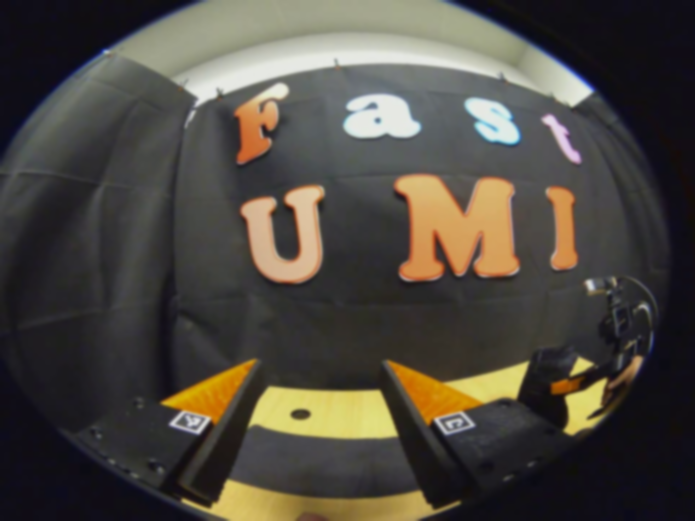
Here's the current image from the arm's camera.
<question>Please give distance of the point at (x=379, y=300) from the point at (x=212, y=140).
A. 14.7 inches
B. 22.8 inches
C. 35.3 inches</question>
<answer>C</answer>
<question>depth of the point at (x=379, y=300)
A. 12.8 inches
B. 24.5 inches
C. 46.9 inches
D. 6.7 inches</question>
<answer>B</answer>
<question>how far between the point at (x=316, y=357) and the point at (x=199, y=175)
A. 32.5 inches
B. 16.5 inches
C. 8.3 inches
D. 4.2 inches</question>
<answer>A</answer>
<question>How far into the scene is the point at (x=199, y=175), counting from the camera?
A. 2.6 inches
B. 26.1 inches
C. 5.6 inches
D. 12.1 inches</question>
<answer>B</answer>
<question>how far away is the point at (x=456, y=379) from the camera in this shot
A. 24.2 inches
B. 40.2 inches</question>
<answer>A</answer>
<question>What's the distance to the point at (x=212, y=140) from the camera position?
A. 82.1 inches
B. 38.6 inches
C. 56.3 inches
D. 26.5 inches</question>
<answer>D</answer>
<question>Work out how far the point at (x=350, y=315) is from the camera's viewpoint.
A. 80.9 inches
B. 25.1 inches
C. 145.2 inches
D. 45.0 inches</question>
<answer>B</answer>
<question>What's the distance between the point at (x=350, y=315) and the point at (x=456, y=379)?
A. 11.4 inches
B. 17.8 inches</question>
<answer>B</answer>
